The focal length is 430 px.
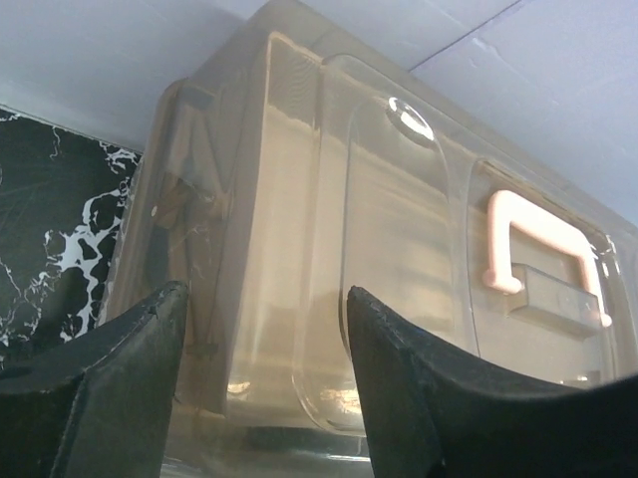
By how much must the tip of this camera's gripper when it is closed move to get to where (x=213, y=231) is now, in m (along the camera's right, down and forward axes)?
(-0.020, -0.022, 0.007)

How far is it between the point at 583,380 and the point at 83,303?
314 mm

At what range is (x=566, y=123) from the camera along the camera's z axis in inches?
12.66

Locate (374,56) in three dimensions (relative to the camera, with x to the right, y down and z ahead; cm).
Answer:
(2.5, -8.6, 20.7)

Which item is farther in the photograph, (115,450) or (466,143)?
(466,143)

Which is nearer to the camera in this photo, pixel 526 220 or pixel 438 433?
pixel 438 433

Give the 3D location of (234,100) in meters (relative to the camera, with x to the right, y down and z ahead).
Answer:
(-0.035, -0.058, 0.176)

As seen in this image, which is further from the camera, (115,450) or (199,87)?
(199,87)

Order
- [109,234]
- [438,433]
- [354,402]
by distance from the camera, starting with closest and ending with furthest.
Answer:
[438,433] < [354,402] < [109,234]

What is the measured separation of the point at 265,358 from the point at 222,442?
0.028 metres

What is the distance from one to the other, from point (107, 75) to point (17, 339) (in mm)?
181

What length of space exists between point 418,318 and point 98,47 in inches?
9.32

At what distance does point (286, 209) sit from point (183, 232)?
0.048 meters

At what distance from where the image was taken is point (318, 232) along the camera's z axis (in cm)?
15.7

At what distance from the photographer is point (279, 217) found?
149mm

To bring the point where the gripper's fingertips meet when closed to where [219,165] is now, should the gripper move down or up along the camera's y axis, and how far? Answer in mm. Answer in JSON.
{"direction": "up", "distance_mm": 48}

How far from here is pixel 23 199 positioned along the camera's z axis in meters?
0.276

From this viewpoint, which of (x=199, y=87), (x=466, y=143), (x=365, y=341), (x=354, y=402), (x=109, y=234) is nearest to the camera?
(x=365, y=341)

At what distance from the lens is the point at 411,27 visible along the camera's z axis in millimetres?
235

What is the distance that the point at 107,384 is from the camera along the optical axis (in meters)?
0.072

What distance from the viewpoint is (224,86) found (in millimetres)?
186

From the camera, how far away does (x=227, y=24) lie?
0.760 ft

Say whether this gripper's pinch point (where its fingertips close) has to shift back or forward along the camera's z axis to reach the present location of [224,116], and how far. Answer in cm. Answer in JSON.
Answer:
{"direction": "forward", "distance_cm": 2.9}

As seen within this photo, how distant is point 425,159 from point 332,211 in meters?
0.069

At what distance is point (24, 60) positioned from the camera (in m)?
0.255

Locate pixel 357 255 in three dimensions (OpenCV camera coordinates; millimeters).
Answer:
(14, 6, 167)

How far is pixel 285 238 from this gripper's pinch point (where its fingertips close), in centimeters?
2.1
